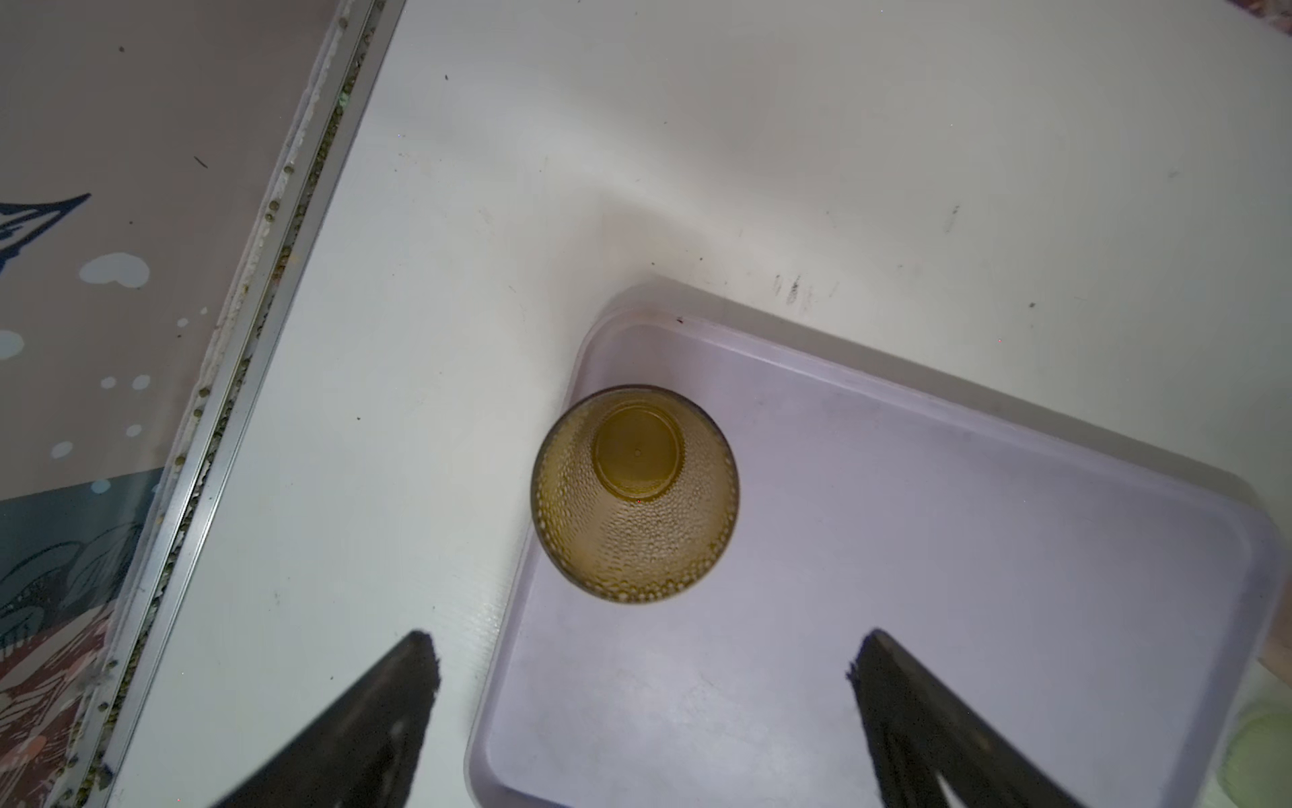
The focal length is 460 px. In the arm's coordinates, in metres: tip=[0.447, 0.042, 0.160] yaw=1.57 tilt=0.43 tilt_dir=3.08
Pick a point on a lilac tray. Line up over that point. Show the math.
Lilac tray: at (909, 594)
Going straight down, the gripper lands at: (633, 533)
Error right in the picture ≈ 0.149 m
Error up in the picture ≈ -0.056 m
Picture right, in the arm's axes = (cos(yaw), sin(yaw)) = (cos(1.57), sin(1.57)) = (0.001, 1.000)
Picture up, in the arm's axes = (-sin(yaw), cos(yaw)) = (-1.000, 0.001)
Move = error right × picture right + error up × picture up = 0.149 × (0.001, 1.000) + (-0.056) × (-1.000, 0.001) = (0.056, 0.149) m
New position = tip + move = (0.447, 0.042) + (0.056, 0.149) = (0.503, 0.191) m
Distance to move = √(0.056² + 0.149²) = 0.159 m
Already lined up (within 0.02 m)? 0.159 ≥ 0.02, so no
